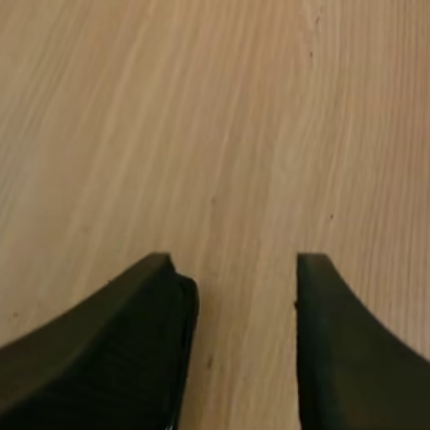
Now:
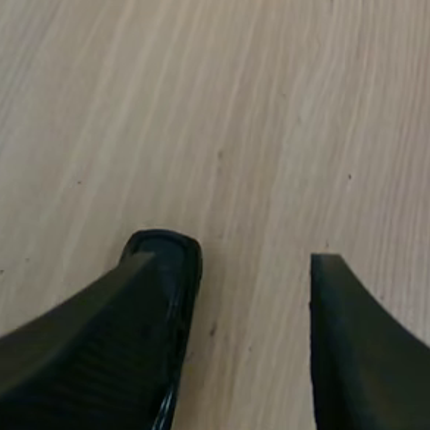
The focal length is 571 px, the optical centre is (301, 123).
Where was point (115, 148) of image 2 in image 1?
[117, 198]
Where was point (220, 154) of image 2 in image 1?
[213, 200]
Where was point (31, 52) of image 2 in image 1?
[40, 112]
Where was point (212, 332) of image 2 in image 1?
[209, 364]
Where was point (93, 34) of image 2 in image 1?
[95, 94]
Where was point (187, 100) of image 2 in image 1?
[181, 151]
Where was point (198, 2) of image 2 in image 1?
[190, 62]
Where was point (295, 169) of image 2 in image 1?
[282, 211]
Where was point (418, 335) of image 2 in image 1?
hidden
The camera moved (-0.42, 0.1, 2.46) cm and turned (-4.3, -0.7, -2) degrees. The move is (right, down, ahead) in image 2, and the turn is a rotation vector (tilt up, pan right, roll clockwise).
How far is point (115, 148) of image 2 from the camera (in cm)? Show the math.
Same point in image 1: (117, 198)
Lens distortion: small
Corrected for the turn = (117, 198) rotated by (4.3, 0.7, 2) degrees = (124, 148)
Parallax in x = 124 - 115 = 9 px, too small to triangulate
Depth: about 22.1 cm
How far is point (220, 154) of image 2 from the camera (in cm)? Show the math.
Same point in image 1: (213, 200)
Lens distortion: small
Corrected for the turn = (213, 200) rotated by (4.3, 0.7, 2) degrees = (219, 154)
Parallax in x = 219 - 220 = -1 px, too small to triangulate
Depth: about 22.8 cm
